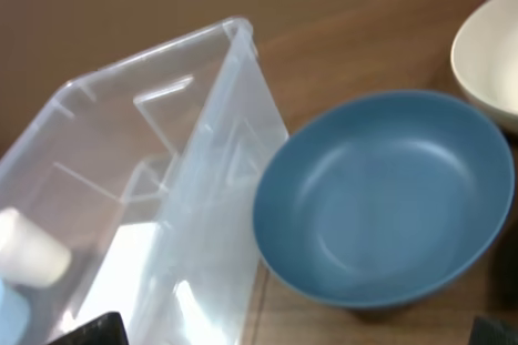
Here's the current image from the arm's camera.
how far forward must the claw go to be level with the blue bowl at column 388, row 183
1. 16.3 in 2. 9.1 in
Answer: 2.
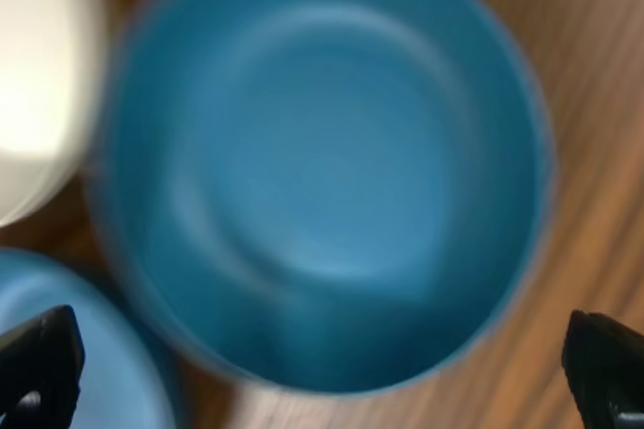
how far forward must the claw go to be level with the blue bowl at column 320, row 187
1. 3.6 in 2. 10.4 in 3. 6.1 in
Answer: 3.
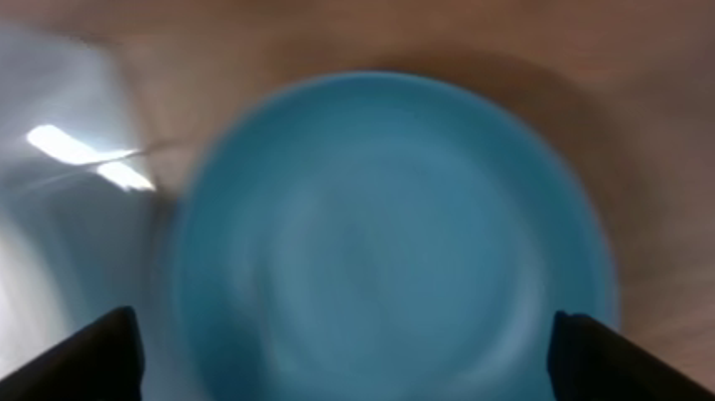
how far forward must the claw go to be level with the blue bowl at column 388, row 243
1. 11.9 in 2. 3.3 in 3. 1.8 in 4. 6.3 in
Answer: 4.
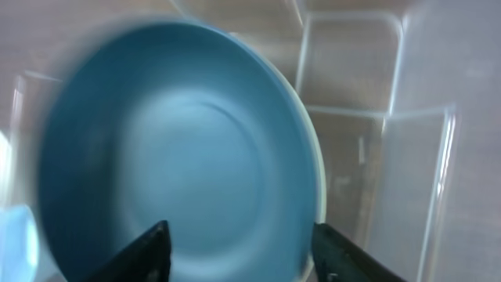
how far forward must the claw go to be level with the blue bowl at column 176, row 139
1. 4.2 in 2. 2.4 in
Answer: 1.
